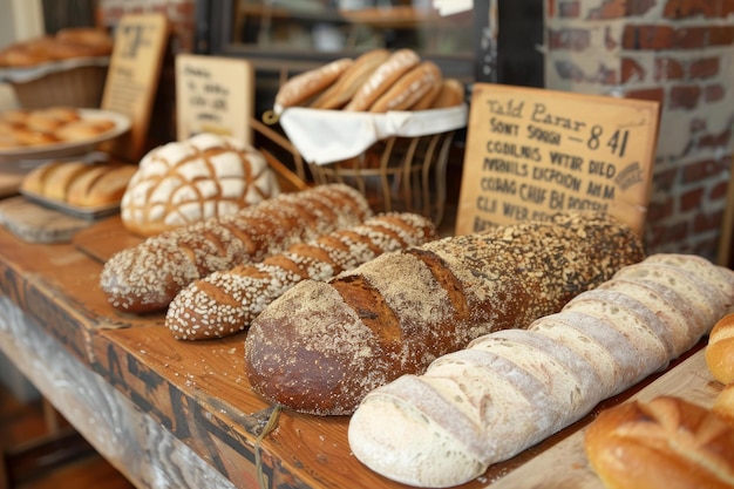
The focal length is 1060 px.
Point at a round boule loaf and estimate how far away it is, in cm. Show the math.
Pixel: (195, 183)
Opposite edges: (121, 204), (266, 163)
Size in the image = √((266 − 121)² + (204 − 163)²) = 151 px
Physical size ≈ 21.0 cm
Distance = focal length × physical size ÷ size in the image = 1060 × 21.0 ÷ 151 = 147.4 cm
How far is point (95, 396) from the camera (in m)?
1.310
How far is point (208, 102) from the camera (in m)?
1.759
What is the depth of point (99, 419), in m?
1.312
